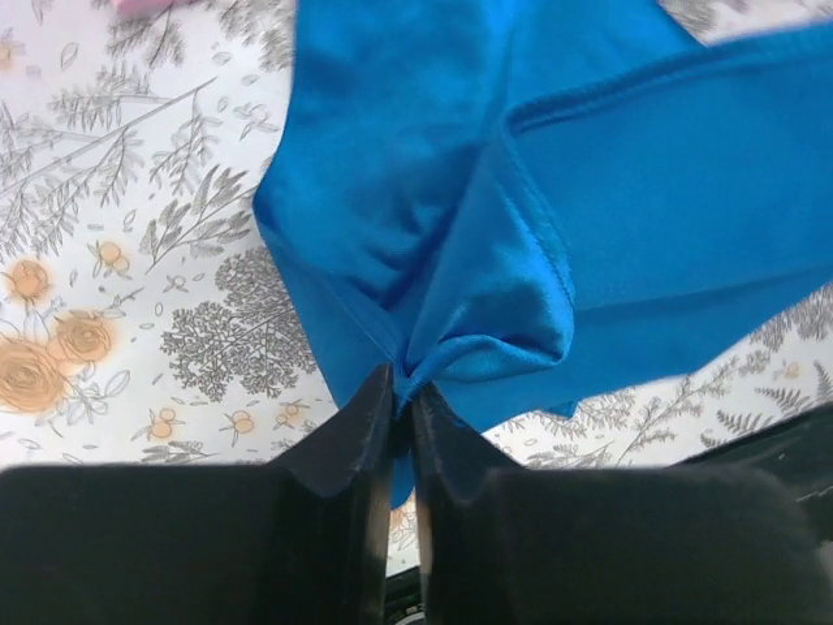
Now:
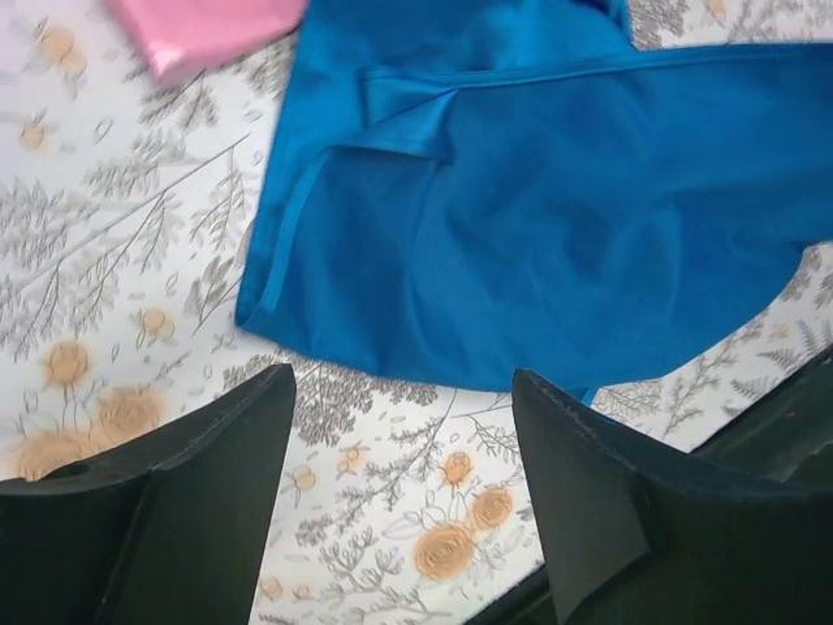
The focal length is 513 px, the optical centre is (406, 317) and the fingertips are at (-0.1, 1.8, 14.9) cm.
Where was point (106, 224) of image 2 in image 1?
[69, 153]
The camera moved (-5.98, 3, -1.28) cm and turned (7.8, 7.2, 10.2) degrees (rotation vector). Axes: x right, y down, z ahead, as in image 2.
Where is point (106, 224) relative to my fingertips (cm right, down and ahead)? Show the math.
Same point in image 1: (69, 153)
Lens distortion: small
With the camera's turn undone = (69, 153) rotated by (-7.8, -7.2, -10.2) degrees = (-41, 286)
Parallax in x = -41 - 106 = -147 px
Pixels from centre = -41 - 406 = -447 px
Depth = (focal length * move right - pixels from centre * move ahead) / parallax = (513 * (-5.98) - (-447) * (-1.28)) / (-147) = (-3067.74 - 572.16) / (-147) = -3639.9 / (-147) = 24.8 cm
Right of the camera ≈ -14.7 cm
Down from the camera ≈ -4.5 cm
From the fingertips = (right, down, depth) - fingertips = (-14.7, -4.5, 24.8) - (-0.1, 1.8, 14.9) = (-14.6, -6.3, 9.9) cm
If I closed now, would that point be between the fingertips? no
